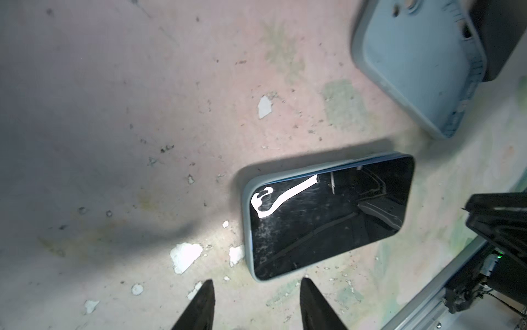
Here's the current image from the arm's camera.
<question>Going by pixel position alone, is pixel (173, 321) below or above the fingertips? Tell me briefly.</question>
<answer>Pixel (173, 321) appears below the fingertips in the picture.</answer>
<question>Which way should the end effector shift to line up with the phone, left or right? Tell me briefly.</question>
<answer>Right, as far as I can tell.</answer>
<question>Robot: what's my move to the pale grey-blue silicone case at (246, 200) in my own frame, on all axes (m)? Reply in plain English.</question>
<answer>0.005 meters left, 0.026 meters up and 0.037 meters forward in the hand's frame.</answer>
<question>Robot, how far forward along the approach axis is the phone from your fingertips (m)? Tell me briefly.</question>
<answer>0.051 meters or so.</answer>
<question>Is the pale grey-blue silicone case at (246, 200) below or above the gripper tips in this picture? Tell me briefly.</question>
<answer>The pale grey-blue silicone case at (246, 200) appears above the gripper tips in the picture.</answer>
